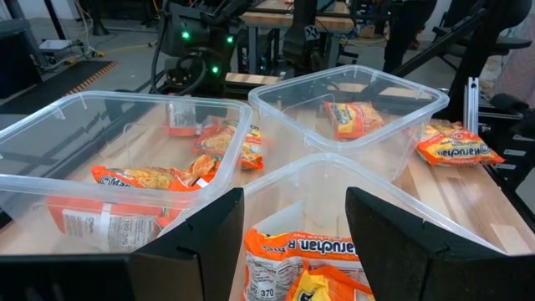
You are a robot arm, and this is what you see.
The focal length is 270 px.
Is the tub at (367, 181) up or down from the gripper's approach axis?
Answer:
down
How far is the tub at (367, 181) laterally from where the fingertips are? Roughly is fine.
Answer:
8 centimetres to the right
